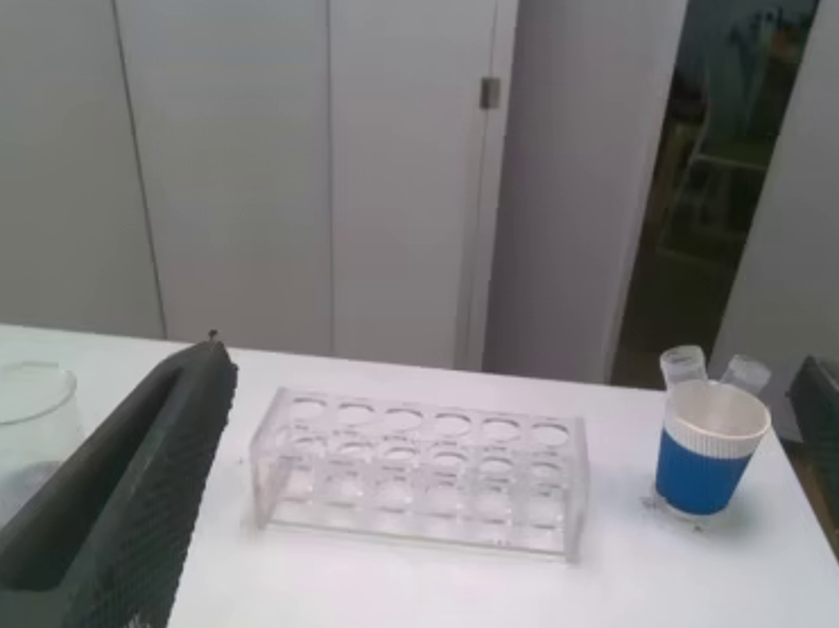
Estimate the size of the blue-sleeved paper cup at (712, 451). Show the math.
Real span ≈ 10.2 cm
Edges: (703, 514), (723, 384)
Span in the image = √((723 - 703)² + (514 - 384)²) = 132 px
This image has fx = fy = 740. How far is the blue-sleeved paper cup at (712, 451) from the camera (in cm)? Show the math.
Distance = focal length · real span / span in the image = 740 · 10.2 / 132 = 57.2 cm
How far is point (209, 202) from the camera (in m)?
1.496
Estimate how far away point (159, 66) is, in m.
1.360
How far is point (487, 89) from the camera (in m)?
1.069
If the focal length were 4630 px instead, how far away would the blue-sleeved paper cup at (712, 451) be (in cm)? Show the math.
Distance = focal length · real span / span in the image = 4630 · 10.2 / 132 = 357.8 cm
